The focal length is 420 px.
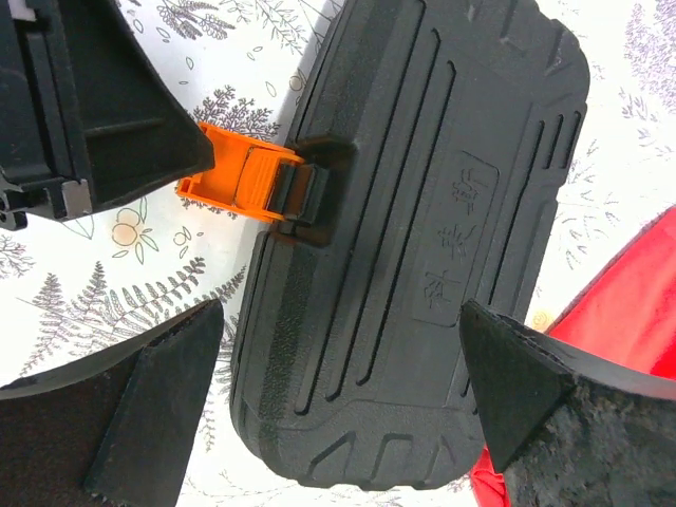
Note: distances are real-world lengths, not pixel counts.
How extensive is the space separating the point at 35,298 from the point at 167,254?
57mm

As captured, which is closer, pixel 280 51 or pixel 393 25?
pixel 393 25

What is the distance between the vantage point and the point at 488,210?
0.197 metres

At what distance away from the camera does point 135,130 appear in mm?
146

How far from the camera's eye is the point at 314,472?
0.172m

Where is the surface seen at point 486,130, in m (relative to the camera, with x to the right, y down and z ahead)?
(0.066, -0.059, 0.189)

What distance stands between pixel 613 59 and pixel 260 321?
340 millimetres

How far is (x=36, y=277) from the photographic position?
7.01 inches

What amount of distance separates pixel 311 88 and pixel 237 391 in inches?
5.57

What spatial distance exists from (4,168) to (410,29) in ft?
0.474

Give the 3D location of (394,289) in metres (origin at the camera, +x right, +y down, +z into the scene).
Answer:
(0.022, 0.013, 0.177)

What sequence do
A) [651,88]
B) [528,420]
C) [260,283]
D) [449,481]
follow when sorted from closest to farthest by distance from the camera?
[528,420]
[260,283]
[449,481]
[651,88]

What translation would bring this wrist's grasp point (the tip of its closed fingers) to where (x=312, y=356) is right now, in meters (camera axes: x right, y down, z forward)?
(-0.011, 0.020, 0.015)

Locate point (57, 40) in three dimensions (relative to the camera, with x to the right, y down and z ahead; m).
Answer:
(-0.071, -0.054, 0.101)

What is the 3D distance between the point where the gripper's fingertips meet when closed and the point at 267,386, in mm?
45

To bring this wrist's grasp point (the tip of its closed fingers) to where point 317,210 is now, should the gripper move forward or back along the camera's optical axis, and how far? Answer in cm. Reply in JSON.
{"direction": "forward", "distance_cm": 2.2}

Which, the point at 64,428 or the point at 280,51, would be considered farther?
the point at 280,51

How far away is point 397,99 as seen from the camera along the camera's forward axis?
0.544 ft

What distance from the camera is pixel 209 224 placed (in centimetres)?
20.7

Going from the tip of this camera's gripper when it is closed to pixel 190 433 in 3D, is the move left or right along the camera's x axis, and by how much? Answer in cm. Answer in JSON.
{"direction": "left", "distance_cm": 4.3}

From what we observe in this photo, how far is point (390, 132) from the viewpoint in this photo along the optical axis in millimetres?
166

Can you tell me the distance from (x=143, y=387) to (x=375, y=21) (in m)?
0.154

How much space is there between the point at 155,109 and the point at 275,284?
0.264 ft

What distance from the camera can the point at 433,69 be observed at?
0.171 meters

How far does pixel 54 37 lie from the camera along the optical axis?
0.330ft

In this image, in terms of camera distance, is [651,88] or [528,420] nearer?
[528,420]

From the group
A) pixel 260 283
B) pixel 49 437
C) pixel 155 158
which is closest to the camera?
pixel 49 437
